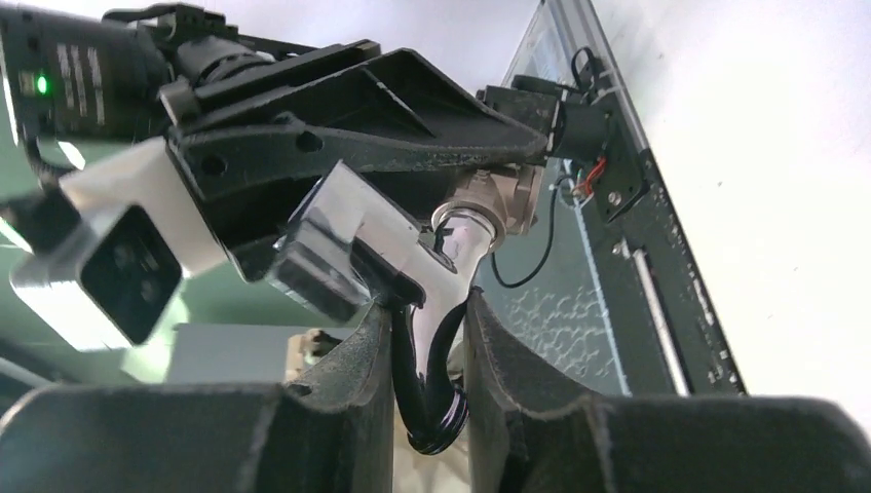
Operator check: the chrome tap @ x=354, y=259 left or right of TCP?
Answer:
left
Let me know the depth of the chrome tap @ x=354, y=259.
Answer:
4.6 inches
